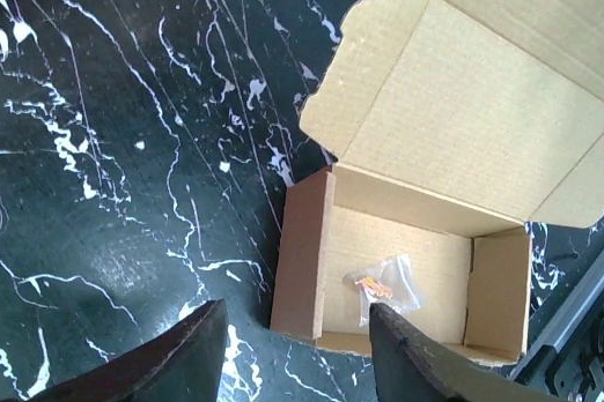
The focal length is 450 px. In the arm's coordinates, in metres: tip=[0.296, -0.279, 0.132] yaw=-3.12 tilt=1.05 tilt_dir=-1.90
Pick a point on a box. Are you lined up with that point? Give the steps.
Box: pixel (468, 104)
Spot straight below the gripper: (185, 303)
Error right in the picture ≈ 0.124 m
Error up in the picture ≈ 0.110 m
Picture right, in the arm's axes = (cos(yaw), sin(yaw)) = (cos(-3.12), sin(-3.12)) = (-1.000, -0.022)
Picture up, in the arm's axes = (-sin(yaw), cos(yaw)) = (0.022, -1.000)
Move = error right · picture right + error up · picture up = 0.124 · (-1.000, -0.022) + 0.110 · (0.022, -1.000) = (-0.122, -0.113) m
New position = tip + move = (0.296, -0.279) + (-0.122, -0.113) = (0.174, -0.392) m
Length of the move = √((-0.122)² + (-0.113)²) = 0.166 m
Lined up (within 0.02 m)? 0.166 ≥ 0.02, so no
